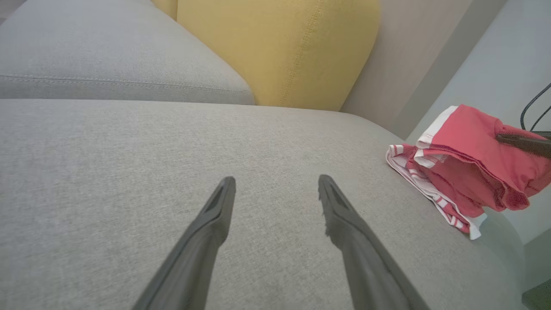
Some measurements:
1. Need the closer of the yellow cushion at pixel (280, 47) and the spot at pixel (215, 179) to the camera.
[A] the spot at pixel (215, 179)
[B] the yellow cushion at pixel (280, 47)
[A]
2. camera distance: the spot at pixel (110, 298) less than the spot at pixel (51, 213)?
[A] Yes
[B] No
[A]
3. I'm trying to figure out if the spot at pixel (302, 42) or the spot at pixel (451, 129) is closer to the camera. Which?
[A] the spot at pixel (451, 129)
[B] the spot at pixel (302, 42)
[A]
4. Is the gap between the camera and the spot at pixel (103, 265) smaller than 0.05 metres?
[A] Yes
[B] No
[B]
5. camera to the spot at pixel (362, 139) distance pls
[A] 0.416 metres
[B] 0.636 metres
[C] 0.272 metres
[A]
6. how far is it the yellow cushion at pixel (280, 47) to the spot at pixel (110, 298)
[A] 0.598 metres
[B] 0.290 metres
[C] 1.233 metres
[D] 0.141 metres
[A]
